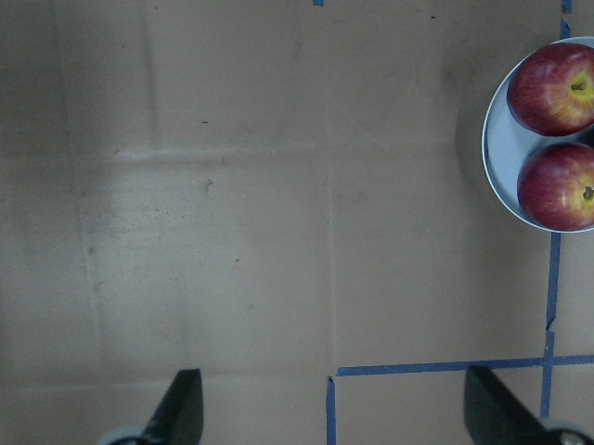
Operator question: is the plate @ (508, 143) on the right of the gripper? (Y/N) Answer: Y
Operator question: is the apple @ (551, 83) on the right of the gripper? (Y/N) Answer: Y
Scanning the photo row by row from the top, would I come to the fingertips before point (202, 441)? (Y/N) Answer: Y
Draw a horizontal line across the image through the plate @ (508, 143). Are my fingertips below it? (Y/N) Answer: Y
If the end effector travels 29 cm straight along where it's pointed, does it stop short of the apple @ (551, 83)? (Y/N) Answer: N
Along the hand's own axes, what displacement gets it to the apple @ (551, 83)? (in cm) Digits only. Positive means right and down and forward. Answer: [19, -15, 20]
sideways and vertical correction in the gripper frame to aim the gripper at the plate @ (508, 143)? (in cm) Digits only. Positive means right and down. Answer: [19, -11]
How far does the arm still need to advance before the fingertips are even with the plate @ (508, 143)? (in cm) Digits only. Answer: 27
